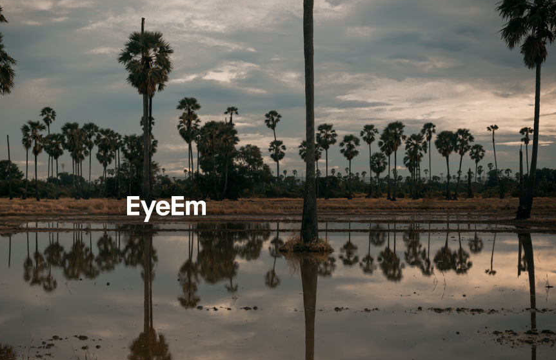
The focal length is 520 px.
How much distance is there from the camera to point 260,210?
51899mm

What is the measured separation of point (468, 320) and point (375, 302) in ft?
6.74

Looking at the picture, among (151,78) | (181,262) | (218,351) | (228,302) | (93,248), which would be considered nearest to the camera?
(218,351)

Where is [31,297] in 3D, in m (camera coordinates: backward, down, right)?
(-11.37, 2.68, -5.61)

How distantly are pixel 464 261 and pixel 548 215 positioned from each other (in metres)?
31.9

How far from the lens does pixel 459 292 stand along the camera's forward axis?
1267cm

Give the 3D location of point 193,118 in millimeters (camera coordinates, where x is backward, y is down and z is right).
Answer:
(-76550, -9018, -12529)

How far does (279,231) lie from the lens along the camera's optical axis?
101ft

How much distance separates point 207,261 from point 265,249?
4197 millimetres

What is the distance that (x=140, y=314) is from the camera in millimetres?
9898

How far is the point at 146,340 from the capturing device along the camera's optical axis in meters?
8.12

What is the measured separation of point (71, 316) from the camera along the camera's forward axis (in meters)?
9.66

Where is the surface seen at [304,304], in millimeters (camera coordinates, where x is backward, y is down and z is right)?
(-11029, 2632, 543)

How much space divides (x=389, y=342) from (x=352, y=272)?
7279 mm

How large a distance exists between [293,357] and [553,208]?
58.0 metres

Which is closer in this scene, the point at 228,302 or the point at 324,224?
the point at 228,302

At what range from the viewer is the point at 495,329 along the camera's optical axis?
30.2ft

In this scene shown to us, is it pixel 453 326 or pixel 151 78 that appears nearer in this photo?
pixel 453 326

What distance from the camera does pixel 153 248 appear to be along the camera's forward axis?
21636 mm

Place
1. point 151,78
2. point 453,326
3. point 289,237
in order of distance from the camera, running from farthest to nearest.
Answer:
point 151,78 > point 289,237 > point 453,326

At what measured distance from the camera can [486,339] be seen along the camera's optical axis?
28.2ft

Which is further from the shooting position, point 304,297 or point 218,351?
point 304,297

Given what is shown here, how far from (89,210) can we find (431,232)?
3508 centimetres
